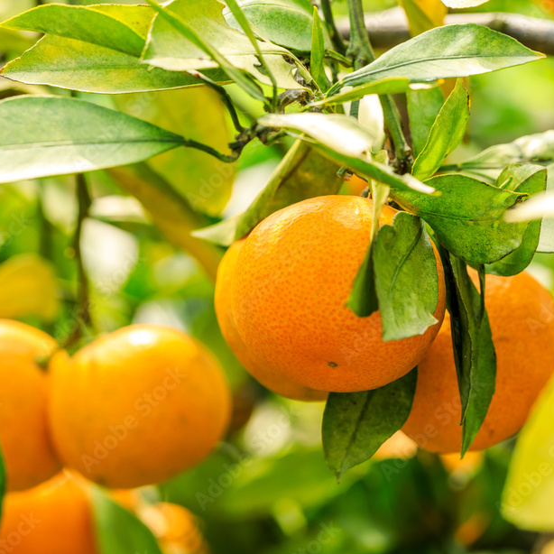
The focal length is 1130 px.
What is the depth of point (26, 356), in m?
0.47
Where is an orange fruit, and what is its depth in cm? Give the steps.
Position in the image: (318, 297)
Endpoints: (274, 214), (366, 389)
Span in the image = √((366 - 274)² + (389 - 214)²) = 198 px
Actual span ≈ 5.5 cm
Depth = focal length · actual span / span in the image = 1130 · 5.5 / 198 = 31.4 cm
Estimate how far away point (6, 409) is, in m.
0.45
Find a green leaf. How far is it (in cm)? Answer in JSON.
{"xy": [41, 142], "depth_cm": 33.8}
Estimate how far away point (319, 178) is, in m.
0.37
